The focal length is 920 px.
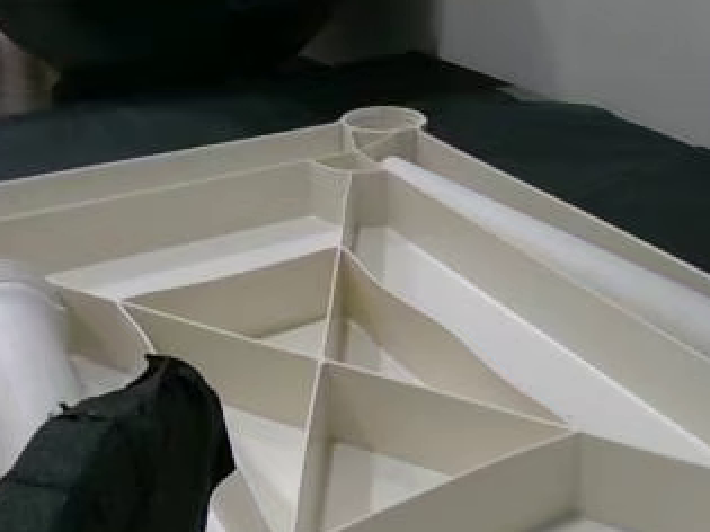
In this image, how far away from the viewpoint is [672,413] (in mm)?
341

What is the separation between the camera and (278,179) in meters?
0.514

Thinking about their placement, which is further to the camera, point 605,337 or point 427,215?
point 427,215

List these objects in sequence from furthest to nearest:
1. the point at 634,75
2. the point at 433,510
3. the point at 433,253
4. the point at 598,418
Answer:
the point at 634,75 > the point at 433,253 > the point at 598,418 > the point at 433,510

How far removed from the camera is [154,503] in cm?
8.6

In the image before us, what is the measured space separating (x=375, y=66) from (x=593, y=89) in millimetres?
207

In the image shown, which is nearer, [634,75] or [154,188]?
[154,188]

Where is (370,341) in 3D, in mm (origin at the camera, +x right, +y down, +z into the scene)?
(8, 32, 394)

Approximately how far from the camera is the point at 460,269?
1.517ft

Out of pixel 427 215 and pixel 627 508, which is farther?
pixel 427 215

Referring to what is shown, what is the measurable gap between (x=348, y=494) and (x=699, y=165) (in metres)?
0.401

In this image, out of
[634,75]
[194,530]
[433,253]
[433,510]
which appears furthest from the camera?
[634,75]

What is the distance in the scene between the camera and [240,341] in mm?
349

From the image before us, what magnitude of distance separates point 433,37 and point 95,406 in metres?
0.825

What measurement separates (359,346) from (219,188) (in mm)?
147

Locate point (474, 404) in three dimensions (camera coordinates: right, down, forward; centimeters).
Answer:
(4.0, 4.6, 30.6)

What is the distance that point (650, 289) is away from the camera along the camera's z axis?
372 millimetres

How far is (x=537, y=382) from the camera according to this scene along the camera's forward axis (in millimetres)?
373

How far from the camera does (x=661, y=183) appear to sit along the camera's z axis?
574 mm

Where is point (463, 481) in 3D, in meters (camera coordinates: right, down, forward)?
(0.032, 0.063, 0.269)

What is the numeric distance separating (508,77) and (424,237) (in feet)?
1.186

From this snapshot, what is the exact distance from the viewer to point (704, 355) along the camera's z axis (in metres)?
0.337

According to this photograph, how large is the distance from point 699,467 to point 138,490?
9.32 inches
